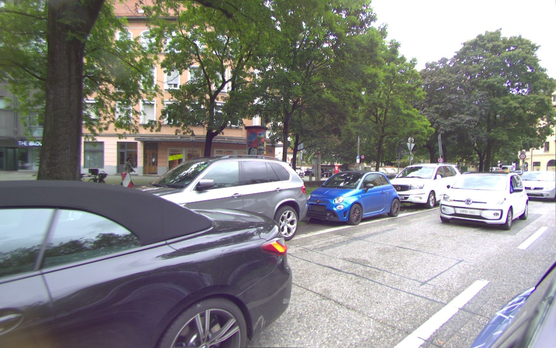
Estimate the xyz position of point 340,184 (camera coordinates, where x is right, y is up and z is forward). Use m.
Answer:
(2.04, -0.40, 8.81)

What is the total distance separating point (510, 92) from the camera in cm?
3493

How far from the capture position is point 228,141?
2920 centimetres

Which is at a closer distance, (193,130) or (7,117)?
(193,130)

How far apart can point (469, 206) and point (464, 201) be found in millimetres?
193

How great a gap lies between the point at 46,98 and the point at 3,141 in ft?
99.8

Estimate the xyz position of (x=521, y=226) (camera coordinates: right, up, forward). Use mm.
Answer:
(6501, -1421, 7560)

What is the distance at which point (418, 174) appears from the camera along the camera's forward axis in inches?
534

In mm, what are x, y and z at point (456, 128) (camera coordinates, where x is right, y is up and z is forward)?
(18203, 4099, 28743)

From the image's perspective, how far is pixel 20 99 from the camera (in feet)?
61.5

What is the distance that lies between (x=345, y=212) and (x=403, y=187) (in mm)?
5262

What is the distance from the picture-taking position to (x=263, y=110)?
17801 mm

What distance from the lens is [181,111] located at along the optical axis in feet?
62.3

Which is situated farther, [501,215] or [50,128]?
[50,128]

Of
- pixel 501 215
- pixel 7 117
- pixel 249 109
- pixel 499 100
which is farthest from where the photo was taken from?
pixel 499 100

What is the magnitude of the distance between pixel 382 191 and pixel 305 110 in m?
6.31

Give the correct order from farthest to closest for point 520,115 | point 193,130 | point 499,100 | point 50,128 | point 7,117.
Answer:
point 520,115 > point 499,100 > point 7,117 > point 193,130 > point 50,128

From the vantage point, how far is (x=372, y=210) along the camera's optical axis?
27.9 ft

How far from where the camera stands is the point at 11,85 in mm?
18179

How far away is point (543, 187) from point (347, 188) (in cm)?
1289

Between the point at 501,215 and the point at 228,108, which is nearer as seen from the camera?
the point at 501,215

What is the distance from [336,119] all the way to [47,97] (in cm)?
1240

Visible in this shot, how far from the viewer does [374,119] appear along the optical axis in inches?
909
